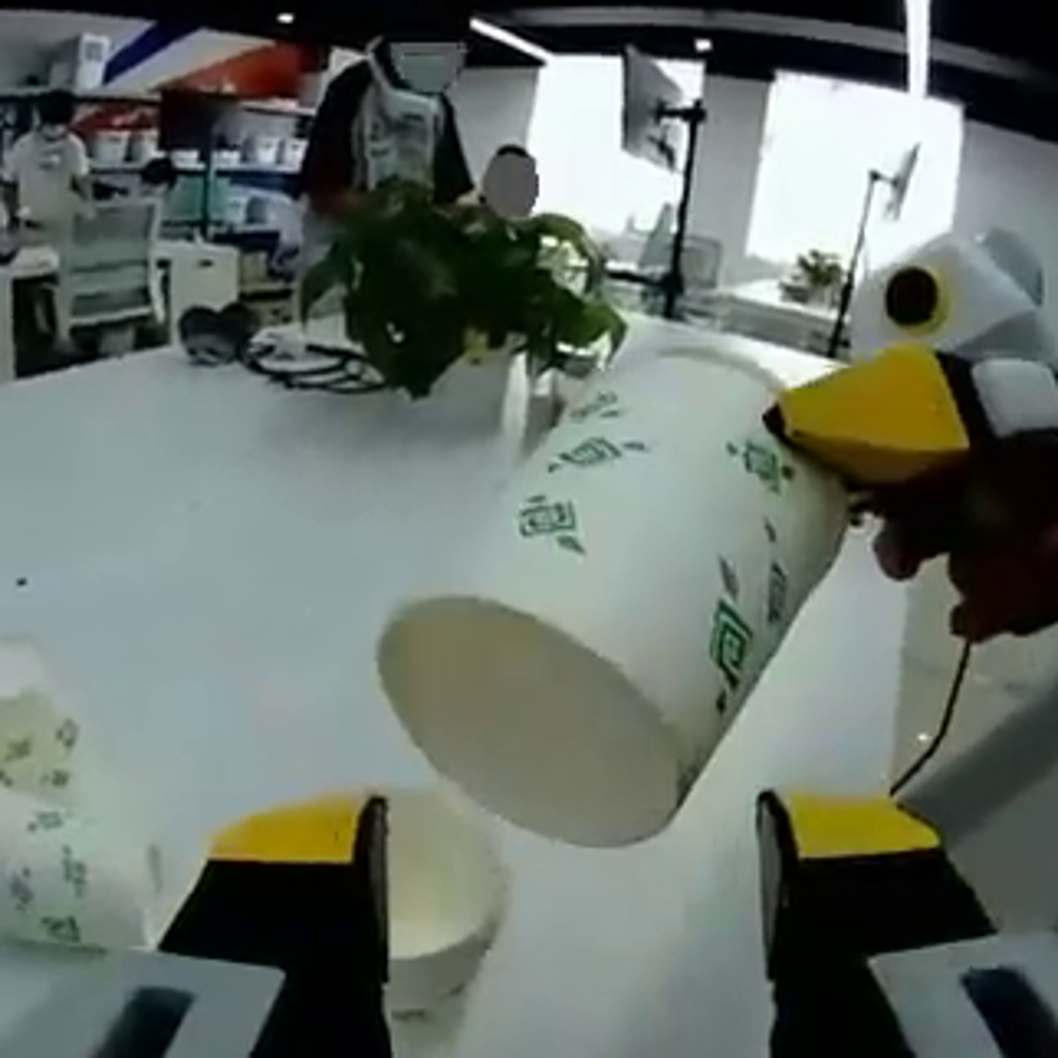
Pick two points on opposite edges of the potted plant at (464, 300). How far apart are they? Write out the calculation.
Real span ≈ 38.8 cm
Opposite edges: (313, 267), (621, 336)
Apparent span = sqrt((621 - 313)^2 + (336 - 267)^2) = 316 px
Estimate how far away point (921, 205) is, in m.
4.769
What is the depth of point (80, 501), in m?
0.547
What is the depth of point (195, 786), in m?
0.300
